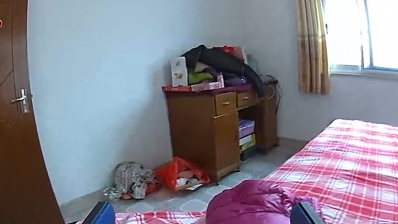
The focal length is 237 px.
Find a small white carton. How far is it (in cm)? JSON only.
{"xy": [179, 72], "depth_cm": 207.0}
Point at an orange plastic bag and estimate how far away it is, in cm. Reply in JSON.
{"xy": [182, 175], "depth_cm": 196.5}
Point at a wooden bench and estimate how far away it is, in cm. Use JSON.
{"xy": [211, 124], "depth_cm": 191.0}
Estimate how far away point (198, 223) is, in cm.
54.5
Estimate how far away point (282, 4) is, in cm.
229.0
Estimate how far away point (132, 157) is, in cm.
207.1
